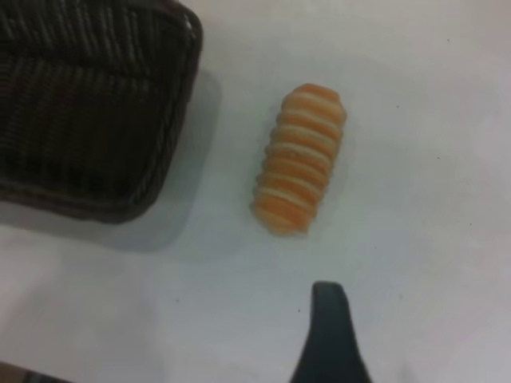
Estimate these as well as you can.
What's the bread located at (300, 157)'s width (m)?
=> It measures about 0.062 m.
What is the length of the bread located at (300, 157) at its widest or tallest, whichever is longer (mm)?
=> Maybe 143 mm.
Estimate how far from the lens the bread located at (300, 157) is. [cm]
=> Looks like 42.0 cm.
